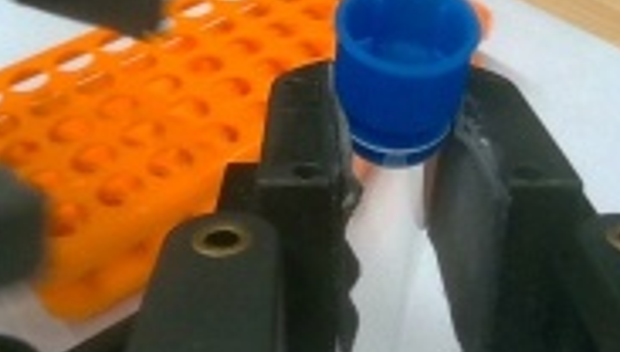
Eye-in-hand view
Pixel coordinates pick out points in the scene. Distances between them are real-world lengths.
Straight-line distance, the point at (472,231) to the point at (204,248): 3.1 cm.
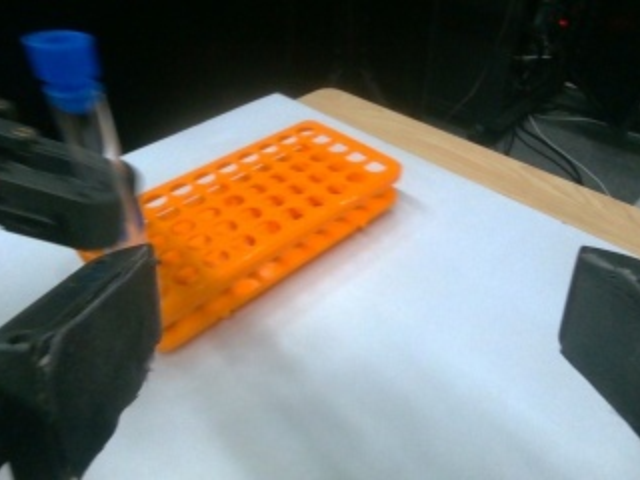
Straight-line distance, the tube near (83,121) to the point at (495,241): 31.9 cm.
